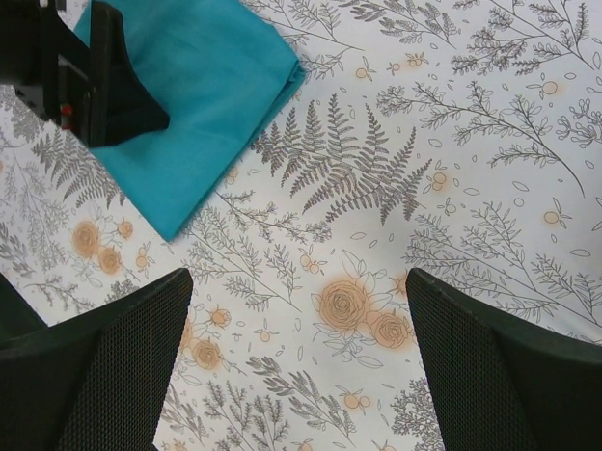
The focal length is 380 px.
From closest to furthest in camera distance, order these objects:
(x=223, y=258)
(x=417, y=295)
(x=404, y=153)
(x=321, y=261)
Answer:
(x=417, y=295), (x=404, y=153), (x=321, y=261), (x=223, y=258)

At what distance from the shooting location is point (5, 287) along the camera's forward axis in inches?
17.81

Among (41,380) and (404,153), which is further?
(404,153)

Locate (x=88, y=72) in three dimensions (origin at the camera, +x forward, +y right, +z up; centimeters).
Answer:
(27.0, -15.3, 11.0)

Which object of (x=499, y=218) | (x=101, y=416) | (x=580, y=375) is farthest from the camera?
(x=499, y=218)

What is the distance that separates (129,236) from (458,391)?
1.183ft

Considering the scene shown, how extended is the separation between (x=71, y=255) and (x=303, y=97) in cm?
30.6

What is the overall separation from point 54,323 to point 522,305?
18.28 inches

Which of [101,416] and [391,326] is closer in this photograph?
[101,416]

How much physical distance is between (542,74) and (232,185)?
0.26 metres

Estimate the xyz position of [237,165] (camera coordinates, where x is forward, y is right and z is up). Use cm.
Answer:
(34.4, -5.7, 5.5)

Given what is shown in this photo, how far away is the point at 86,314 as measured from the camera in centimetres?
9.7

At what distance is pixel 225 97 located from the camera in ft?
1.07

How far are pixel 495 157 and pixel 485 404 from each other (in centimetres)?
22.8

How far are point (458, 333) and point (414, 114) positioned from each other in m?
0.23

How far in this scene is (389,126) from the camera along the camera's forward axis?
0.30 meters

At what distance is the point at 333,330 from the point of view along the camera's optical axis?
310mm

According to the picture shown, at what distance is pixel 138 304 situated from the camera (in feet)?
0.34

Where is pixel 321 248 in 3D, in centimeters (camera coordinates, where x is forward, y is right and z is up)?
(31.5, 1.7, -1.9)

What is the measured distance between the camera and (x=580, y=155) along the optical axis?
0.829ft

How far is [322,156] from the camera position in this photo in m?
0.32

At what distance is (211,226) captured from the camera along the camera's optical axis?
1.156 ft

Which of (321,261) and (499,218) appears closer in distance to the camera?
(499,218)
